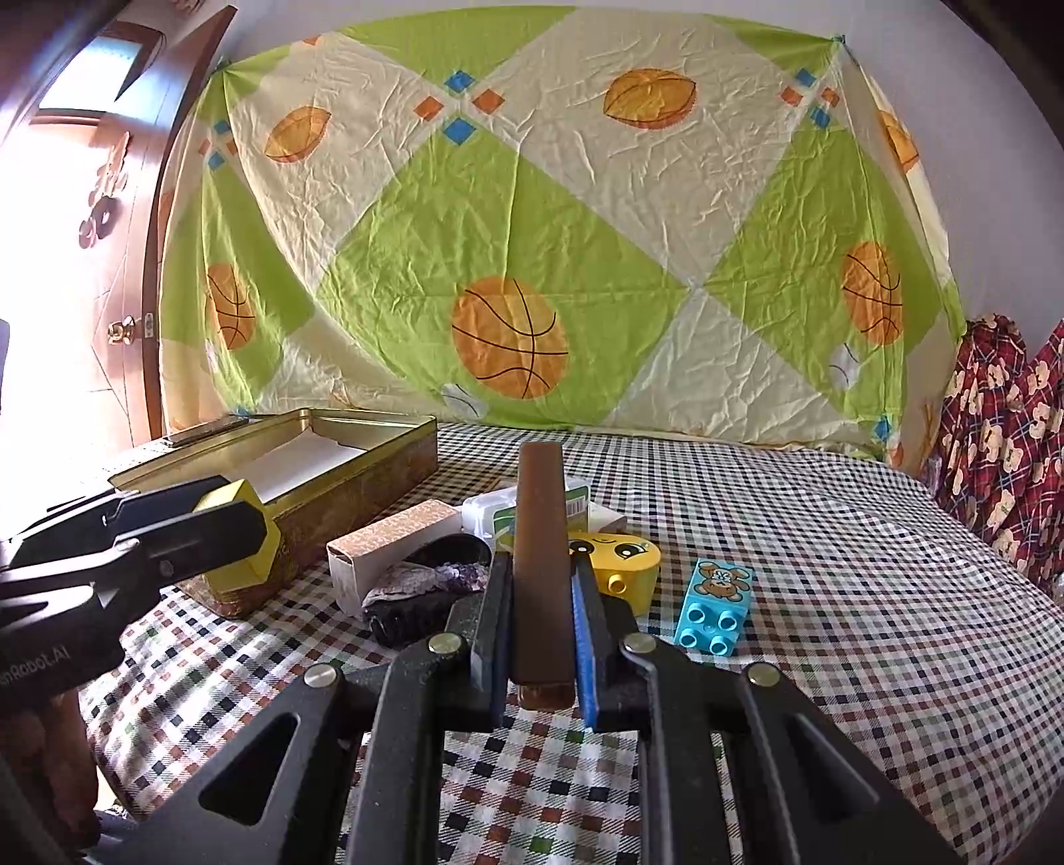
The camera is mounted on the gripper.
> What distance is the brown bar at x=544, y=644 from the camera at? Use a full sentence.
The brown bar at x=544, y=644 sits 9.1 cm from the camera.
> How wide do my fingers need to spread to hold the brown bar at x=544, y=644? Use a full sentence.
Edge to edge, the brown bar at x=544, y=644 spans 1.5 cm.
